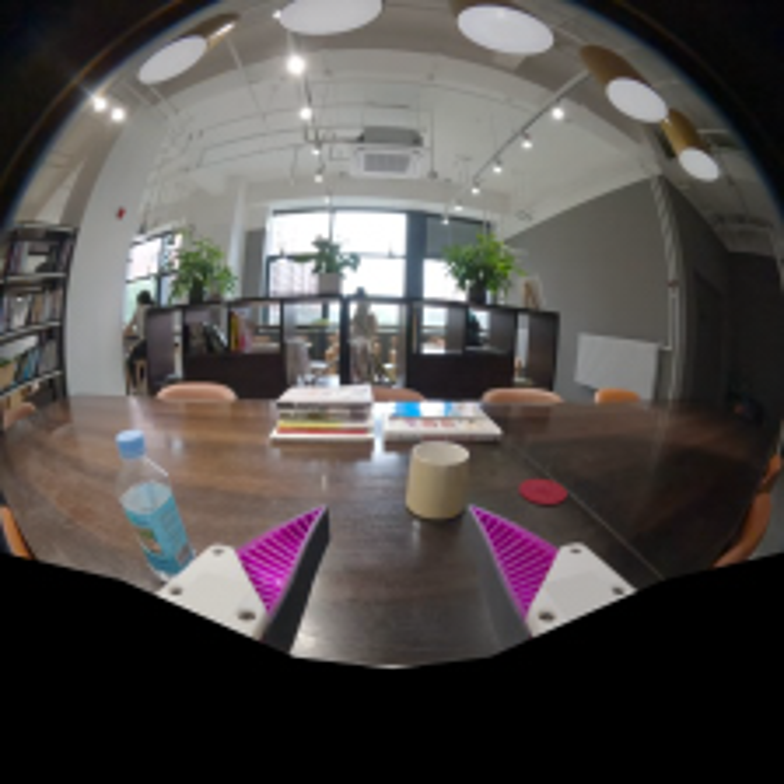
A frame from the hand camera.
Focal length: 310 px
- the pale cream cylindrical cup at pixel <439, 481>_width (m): 0.081
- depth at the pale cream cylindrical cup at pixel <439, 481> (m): 0.387
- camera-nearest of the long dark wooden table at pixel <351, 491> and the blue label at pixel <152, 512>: blue label
